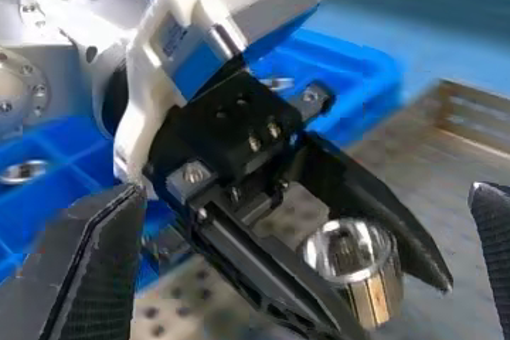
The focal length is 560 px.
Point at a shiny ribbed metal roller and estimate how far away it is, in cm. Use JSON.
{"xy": [352, 252], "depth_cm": 20.0}
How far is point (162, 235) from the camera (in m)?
0.240
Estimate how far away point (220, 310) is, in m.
0.266
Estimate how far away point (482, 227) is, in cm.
10.1
